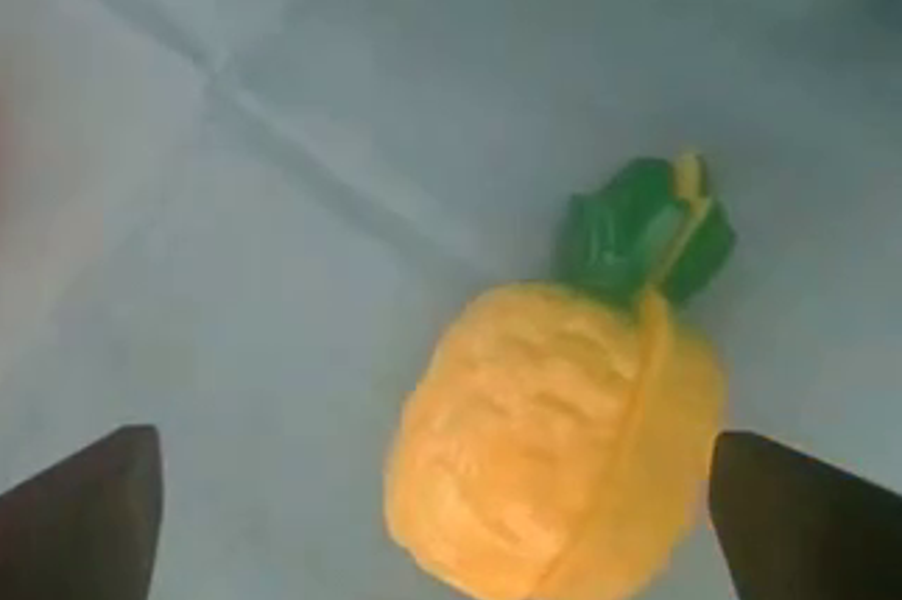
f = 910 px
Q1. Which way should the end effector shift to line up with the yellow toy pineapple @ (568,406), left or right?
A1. right

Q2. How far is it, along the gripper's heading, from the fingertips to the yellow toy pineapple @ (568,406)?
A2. 2 cm

